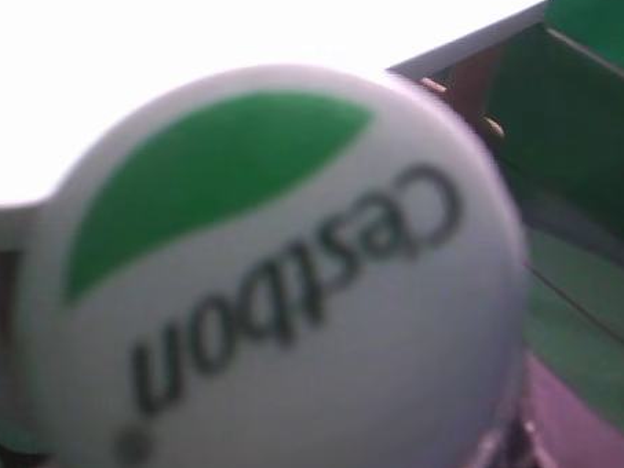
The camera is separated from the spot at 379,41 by 11.9 inches.
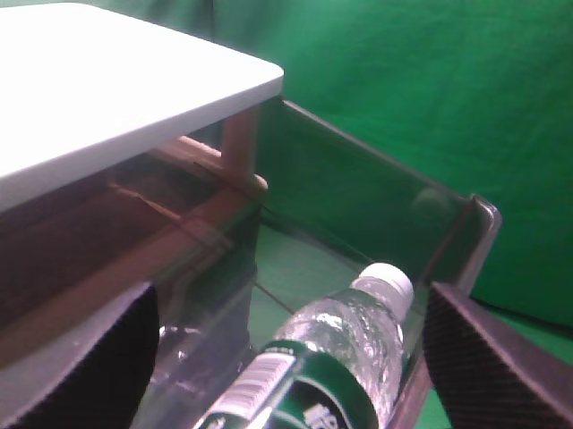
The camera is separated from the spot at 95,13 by 15.5 inches.
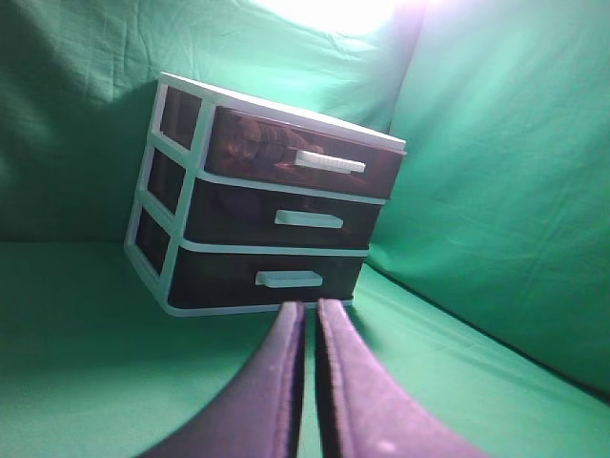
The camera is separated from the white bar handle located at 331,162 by 25.1 inches.
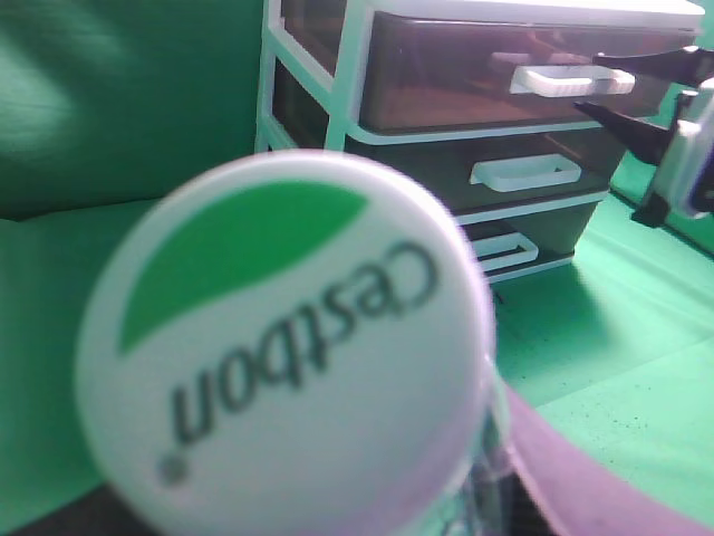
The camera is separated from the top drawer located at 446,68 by 15.5 inches.
